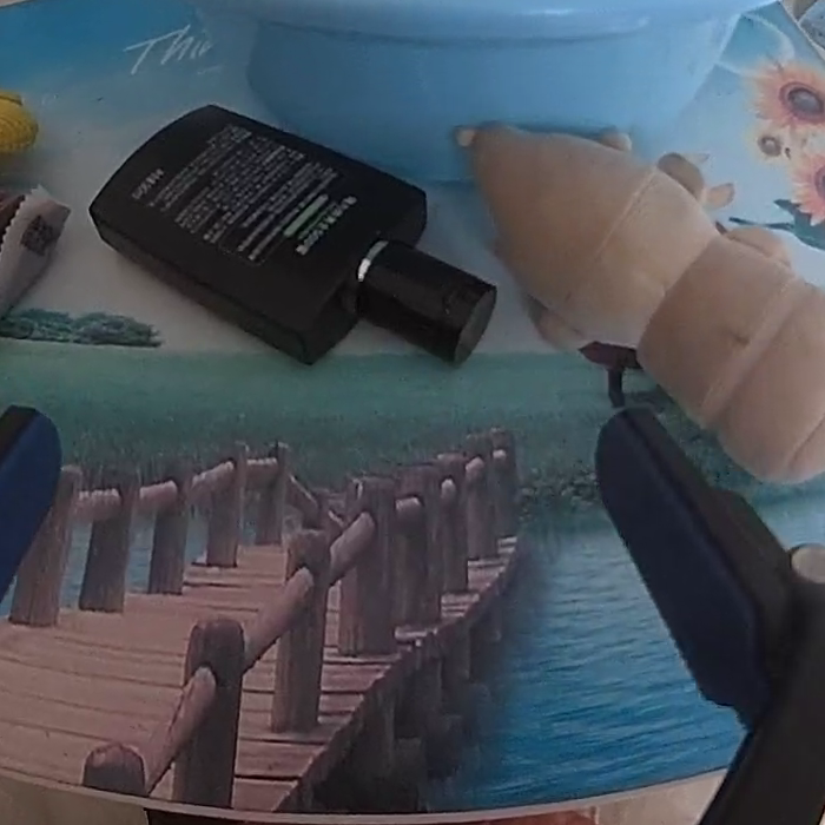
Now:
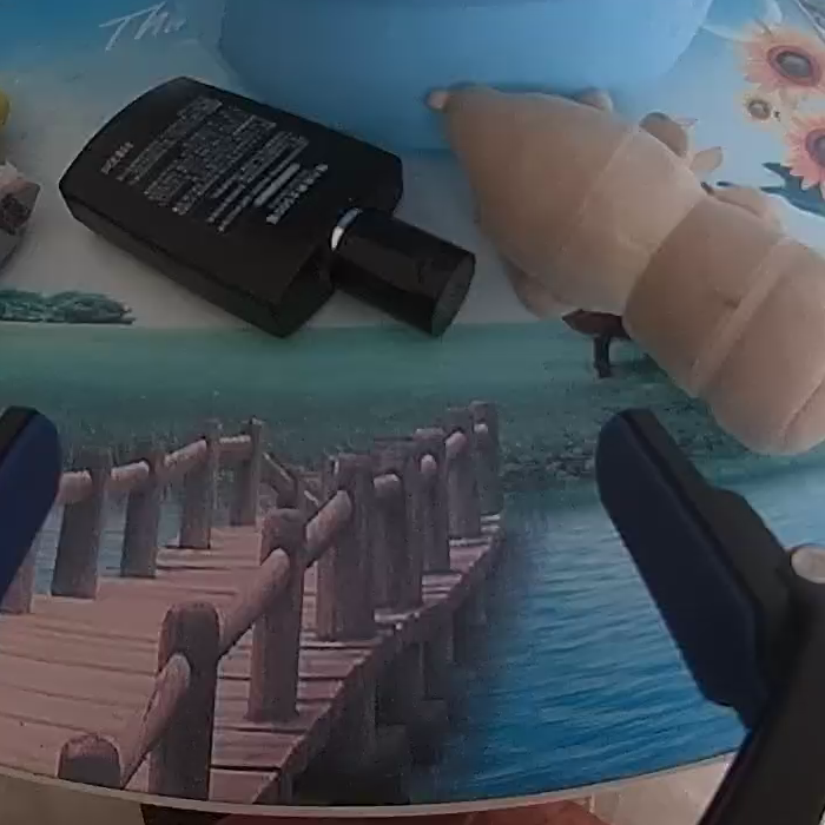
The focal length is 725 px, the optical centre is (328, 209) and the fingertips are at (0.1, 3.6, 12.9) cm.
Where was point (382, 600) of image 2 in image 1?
[402, 618]
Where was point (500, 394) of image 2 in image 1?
[517, 421]
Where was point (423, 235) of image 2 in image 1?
[447, 267]
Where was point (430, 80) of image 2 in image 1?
[457, 118]
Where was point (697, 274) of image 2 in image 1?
[709, 311]
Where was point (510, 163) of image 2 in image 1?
[533, 201]
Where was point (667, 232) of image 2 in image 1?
[682, 271]
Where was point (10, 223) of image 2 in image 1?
[38, 244]
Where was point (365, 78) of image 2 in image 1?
[393, 114]
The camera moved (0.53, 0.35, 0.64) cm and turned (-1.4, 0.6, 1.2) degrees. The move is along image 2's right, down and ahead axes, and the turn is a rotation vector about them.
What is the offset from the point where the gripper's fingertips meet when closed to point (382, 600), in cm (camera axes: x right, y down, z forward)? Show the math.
Same point in image 1: (402, 618)
Lens distortion: too large to triangulate
Estimated depth ≈ 14.0 cm
Right of the camera ≈ 1.2 cm
Down from the camera ≈ 8.4 cm
From the fingertips = (right, down, depth) - fingertips = (1.2, 8.4, 14.0) - (0.1, 3.6, 12.9) = (1.1, 4.8, 1.1) cm
Between the fingers? no
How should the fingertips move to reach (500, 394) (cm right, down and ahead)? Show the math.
Same point in image 1: (517, 421)
Lens distortion: too large to triangulate
Estimated depth ≈ 16.9 cm
Right of the camera ≈ 4.2 cm
Down from the camera ≈ 4.5 cm
From the fingertips = (right, down, depth) - fingertips = (4.2, 4.5, 16.9) - (0.1, 3.6, 12.9) = (4.1, 0.9, 4.0) cm
Between the fingers? no
